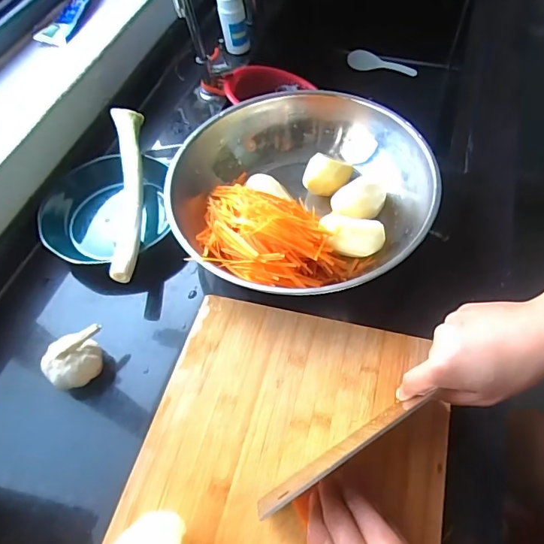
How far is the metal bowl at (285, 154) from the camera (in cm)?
54.6
